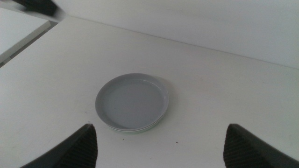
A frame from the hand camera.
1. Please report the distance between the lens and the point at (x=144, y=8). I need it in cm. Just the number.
69.0
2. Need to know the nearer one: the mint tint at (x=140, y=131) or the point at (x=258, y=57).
mint tint at (x=140, y=131)
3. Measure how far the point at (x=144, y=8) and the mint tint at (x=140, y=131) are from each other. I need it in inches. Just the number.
16.0
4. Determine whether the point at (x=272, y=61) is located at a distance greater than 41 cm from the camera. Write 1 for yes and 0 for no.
1
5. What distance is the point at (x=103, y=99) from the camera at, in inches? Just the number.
22.2
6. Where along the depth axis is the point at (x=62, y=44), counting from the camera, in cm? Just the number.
73.9
